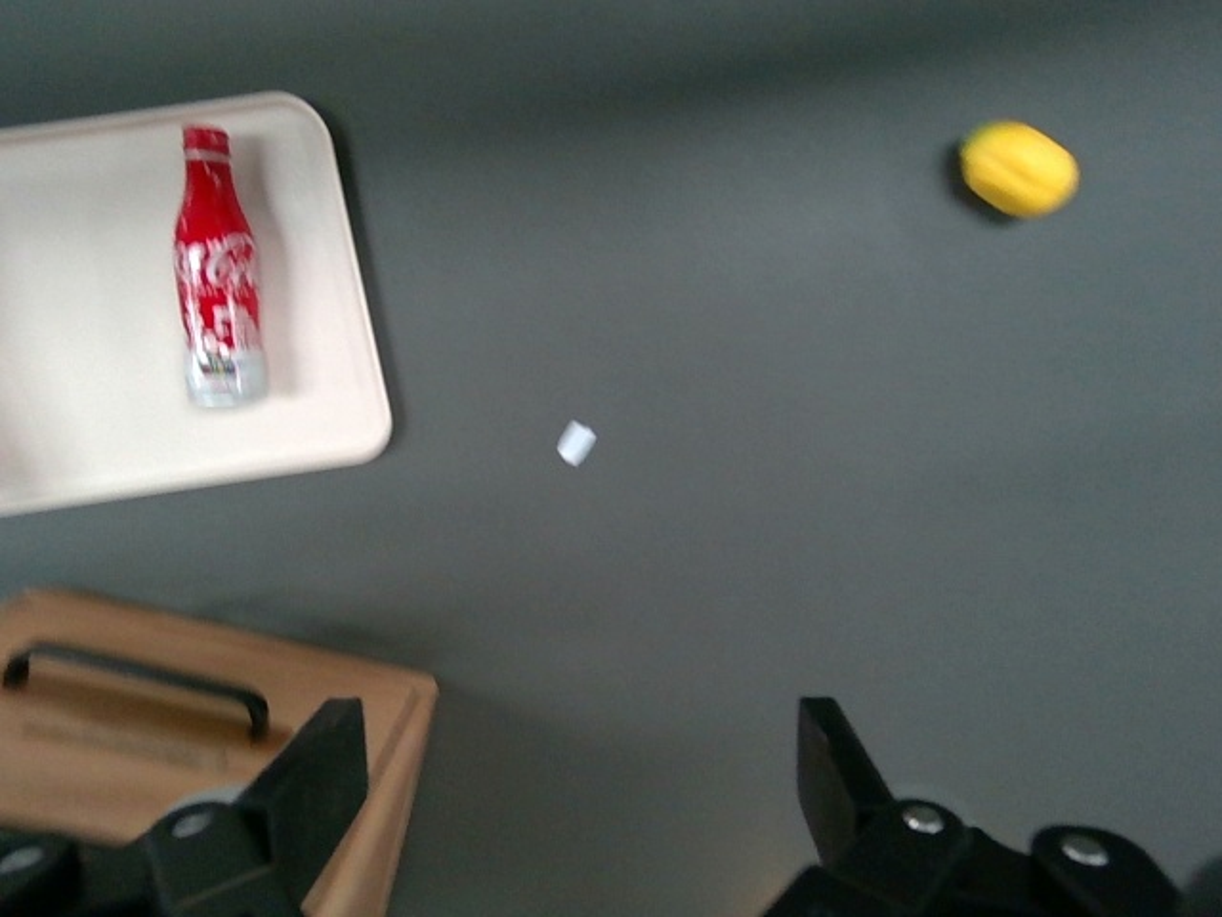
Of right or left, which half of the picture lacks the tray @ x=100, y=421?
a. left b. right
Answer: b. right
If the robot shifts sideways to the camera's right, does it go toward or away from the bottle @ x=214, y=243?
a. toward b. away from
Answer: b. away from
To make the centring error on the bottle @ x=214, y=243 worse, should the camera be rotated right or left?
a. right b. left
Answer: a. right
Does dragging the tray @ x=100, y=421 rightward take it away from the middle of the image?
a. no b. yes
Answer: a. no
